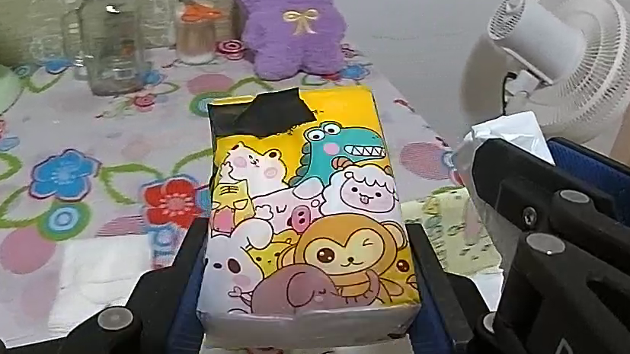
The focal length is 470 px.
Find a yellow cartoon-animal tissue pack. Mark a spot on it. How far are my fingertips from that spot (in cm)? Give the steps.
Where the fingertips would meet: pixel (302, 231), depth ≈ 13.1 cm
Yellow cartoon-animal tissue pack: pixel (308, 256), depth ≈ 9.9 cm
Ahead = object depth - fingertip depth = 9.9 - 13.1 = -3.2 cm
Right of the fingertips ≈ 0.1 cm
Down from the fingertips ≈ -0.3 cm
Distance = √(ahead² + right² + down²) = √((-3.2)² + 0.1² + (-0.3)²) = 3.2 cm
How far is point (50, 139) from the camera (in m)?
0.46
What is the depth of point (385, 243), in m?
0.10
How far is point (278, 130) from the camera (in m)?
0.13
